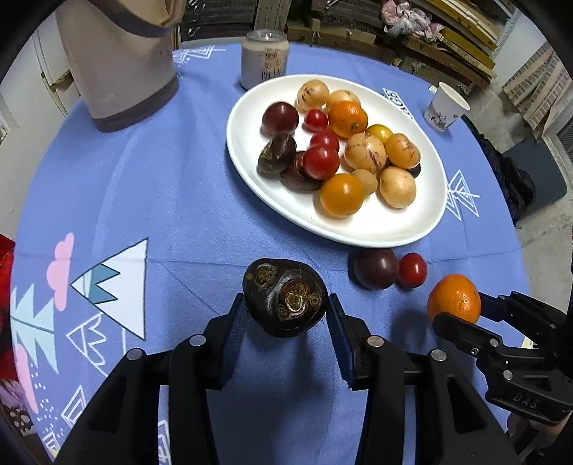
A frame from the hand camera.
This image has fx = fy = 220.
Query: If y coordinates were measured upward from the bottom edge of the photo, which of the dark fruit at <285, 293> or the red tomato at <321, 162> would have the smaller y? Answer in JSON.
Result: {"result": "the dark fruit"}
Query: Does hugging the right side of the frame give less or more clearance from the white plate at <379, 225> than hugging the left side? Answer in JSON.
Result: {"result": "less"}
